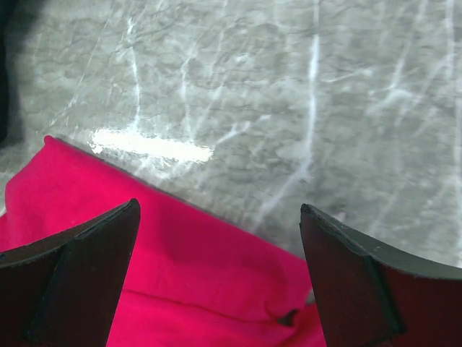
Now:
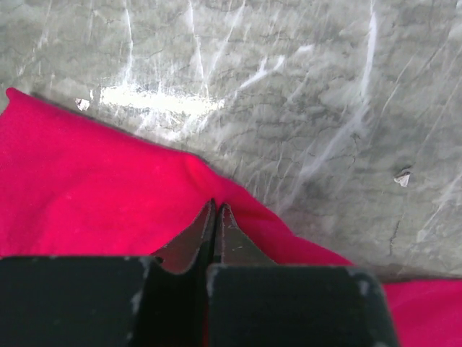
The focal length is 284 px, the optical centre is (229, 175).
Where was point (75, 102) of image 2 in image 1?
[91, 147]
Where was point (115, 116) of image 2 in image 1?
[120, 158]
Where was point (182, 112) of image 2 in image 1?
[173, 158]
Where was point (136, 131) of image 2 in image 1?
[135, 172]
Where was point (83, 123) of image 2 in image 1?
[94, 162]
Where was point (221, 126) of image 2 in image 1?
[202, 170]
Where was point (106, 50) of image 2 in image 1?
[119, 111]
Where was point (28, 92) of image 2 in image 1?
[56, 138]
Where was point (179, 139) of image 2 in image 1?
[169, 178]
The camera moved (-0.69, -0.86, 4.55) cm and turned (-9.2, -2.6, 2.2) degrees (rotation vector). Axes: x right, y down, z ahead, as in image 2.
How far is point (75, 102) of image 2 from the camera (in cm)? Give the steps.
In image 1: (91, 147)
Lens distortion: small
Without the rotation = (91, 147) rotated by (9.2, 2.6, -2.2) degrees = (101, 106)
Disparity in x = 101 - 75 = 26 px
Pixels from centre = 101 - 229 = -128 px
Depth = (focal length × move right - pixels from centre × move ahead) / disparity = (284 × (-0.69) - (-128) × 4.55) / 26 = (-195.96 - (-582.4)) / 26 = 386.44 / 26 = 14.9 cm
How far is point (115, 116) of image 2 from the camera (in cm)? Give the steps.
In image 1: (120, 158)
Lens distortion: small
Without the rotation = (120, 158) rotated by (9.2, 2.6, -2.2) degrees = (131, 116)
Disparity in x = 131 - 115 = 16 px
Pixels from centre = 131 - 229 = -98 px
Depth = (focal length × move right - pixels from centre × move ahead) / disparity = (284 × (-0.69) - (-98) × 4.55) / 16 = (-195.96 - (-445.9)) / 16 = 249.94 / 16 = 15.6 cm
